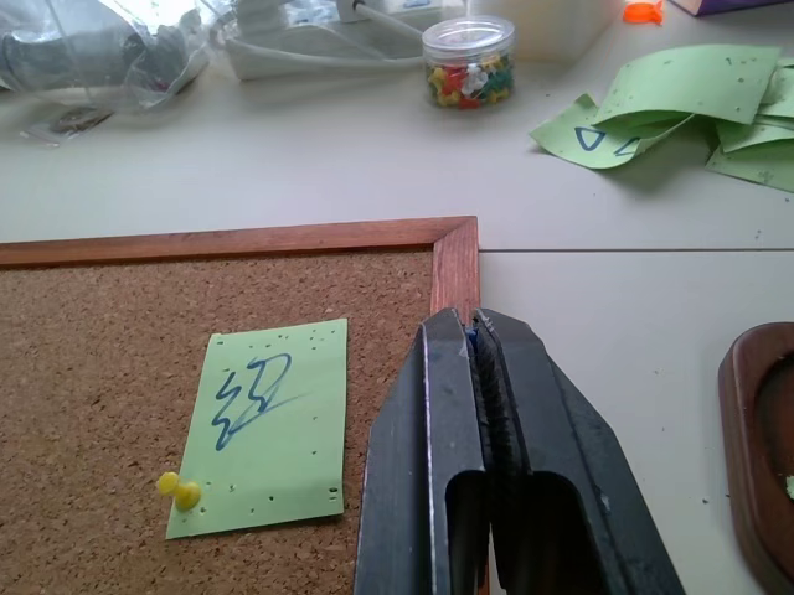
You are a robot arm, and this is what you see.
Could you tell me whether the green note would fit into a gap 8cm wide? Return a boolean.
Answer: true
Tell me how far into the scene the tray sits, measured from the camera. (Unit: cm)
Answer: 13.5cm
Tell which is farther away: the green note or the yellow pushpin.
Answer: the green note
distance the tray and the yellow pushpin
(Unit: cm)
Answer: 16.0cm
